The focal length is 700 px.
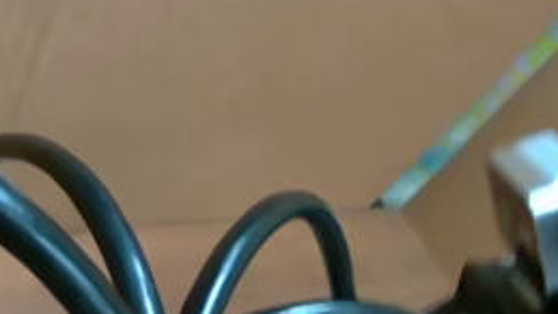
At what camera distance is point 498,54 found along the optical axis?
99.4 cm

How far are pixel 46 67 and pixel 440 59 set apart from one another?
0.519 metres

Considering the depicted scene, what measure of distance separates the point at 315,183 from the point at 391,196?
24.4 centimetres

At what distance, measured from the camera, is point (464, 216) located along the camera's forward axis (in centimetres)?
114.7

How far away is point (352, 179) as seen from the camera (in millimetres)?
1069

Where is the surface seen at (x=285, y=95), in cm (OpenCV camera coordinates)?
(0.5, -6.9, 82.3)

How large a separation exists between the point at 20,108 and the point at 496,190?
0.486 m

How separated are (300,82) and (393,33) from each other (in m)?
0.120

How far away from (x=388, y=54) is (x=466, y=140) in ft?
1.126

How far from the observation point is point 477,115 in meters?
1.120

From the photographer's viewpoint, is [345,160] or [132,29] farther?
[345,160]

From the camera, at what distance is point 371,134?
99.0 cm

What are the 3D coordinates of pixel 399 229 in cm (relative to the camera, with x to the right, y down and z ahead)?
(19.7, 12.2, 119.2)

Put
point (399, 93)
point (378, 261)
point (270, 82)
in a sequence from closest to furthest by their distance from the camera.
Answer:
point (270, 82), point (399, 93), point (378, 261)

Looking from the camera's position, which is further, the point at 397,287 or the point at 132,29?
the point at 397,287

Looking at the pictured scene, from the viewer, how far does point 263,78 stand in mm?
778

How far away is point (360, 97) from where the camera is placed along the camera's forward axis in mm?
908

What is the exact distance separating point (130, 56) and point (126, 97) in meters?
0.053

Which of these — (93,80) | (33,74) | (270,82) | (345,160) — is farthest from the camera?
(345,160)

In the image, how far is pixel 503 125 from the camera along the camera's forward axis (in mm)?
1106

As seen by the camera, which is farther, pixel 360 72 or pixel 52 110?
pixel 360 72

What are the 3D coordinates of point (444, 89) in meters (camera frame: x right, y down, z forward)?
(0.221, -0.089, 0.994)

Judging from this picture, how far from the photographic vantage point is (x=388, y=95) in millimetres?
937
